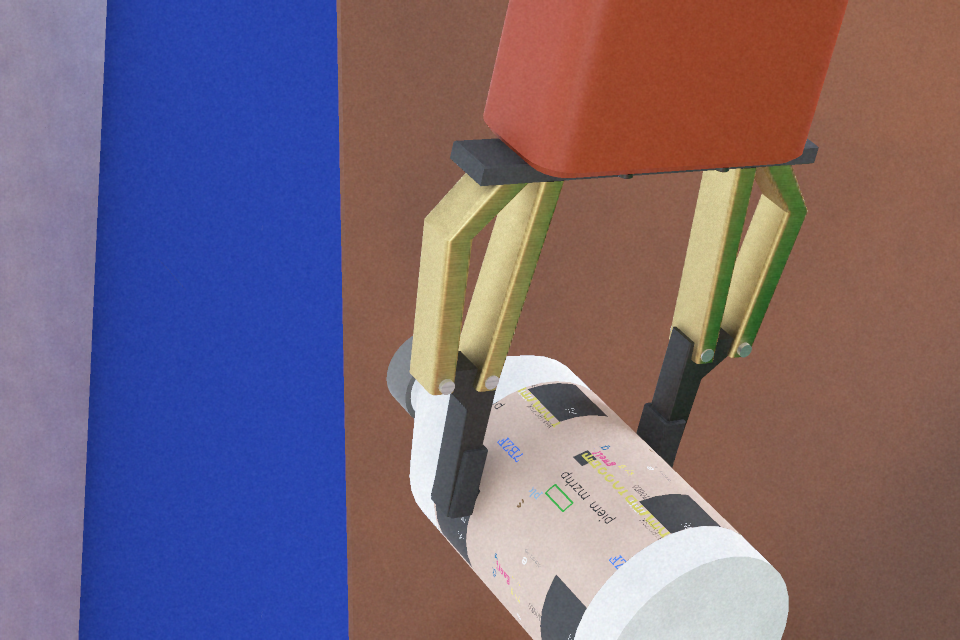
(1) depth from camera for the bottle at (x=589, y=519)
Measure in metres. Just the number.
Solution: 0.645
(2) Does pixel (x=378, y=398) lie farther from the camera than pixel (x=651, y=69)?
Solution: Yes.
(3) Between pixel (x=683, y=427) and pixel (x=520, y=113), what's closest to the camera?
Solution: pixel (x=520, y=113)
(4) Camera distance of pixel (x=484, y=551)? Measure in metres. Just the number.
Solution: 0.672
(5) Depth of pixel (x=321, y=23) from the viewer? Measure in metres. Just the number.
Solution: 1.908
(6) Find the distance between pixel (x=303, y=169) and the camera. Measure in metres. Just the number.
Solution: 1.835
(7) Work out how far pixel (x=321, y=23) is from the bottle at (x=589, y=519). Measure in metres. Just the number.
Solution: 1.311
